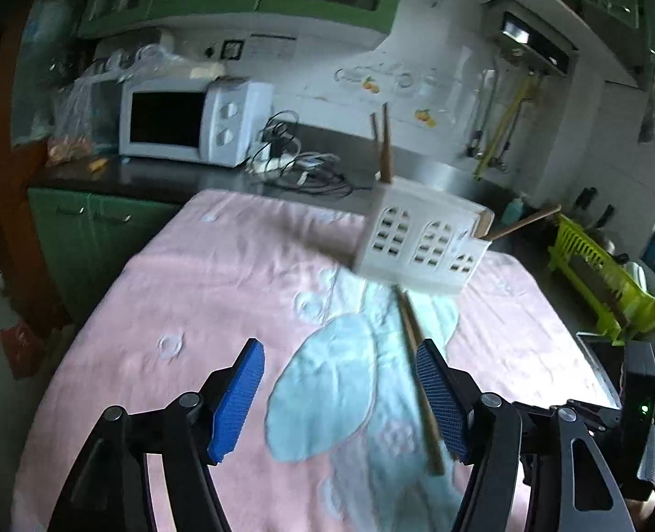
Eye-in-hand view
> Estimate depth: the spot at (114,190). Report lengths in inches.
22.2 in
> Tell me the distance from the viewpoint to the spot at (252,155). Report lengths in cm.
75.4 cm
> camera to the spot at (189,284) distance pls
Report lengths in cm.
31.8 cm
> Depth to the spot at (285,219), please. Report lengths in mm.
512 mm
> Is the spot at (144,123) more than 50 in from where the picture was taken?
no
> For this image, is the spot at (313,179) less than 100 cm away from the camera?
yes
